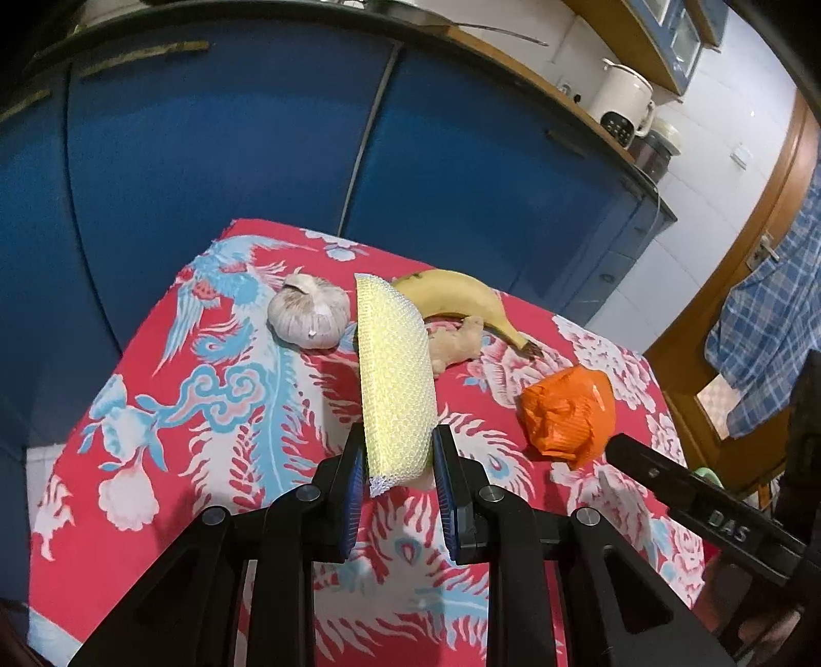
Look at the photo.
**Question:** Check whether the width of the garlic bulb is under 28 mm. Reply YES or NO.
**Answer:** NO

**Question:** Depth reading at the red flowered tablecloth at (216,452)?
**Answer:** Around 140 mm

